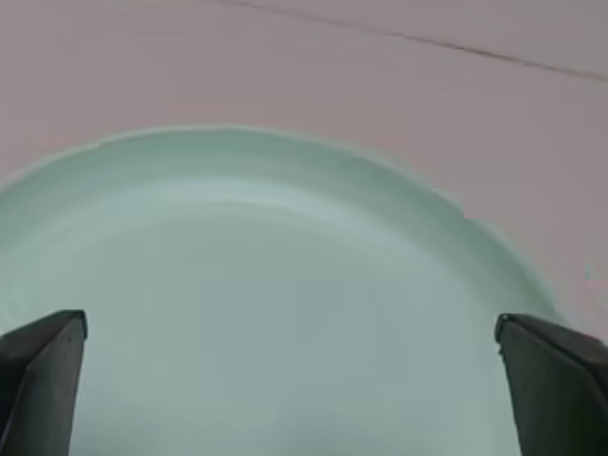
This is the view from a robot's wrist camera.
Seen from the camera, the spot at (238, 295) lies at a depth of 24 centimetres.
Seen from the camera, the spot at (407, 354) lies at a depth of 23 centimetres.
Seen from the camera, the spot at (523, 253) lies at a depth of 30 centimetres.
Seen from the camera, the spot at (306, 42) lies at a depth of 38 centimetres.
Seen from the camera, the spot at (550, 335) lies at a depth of 11 centimetres.
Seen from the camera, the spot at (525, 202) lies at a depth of 32 centimetres.
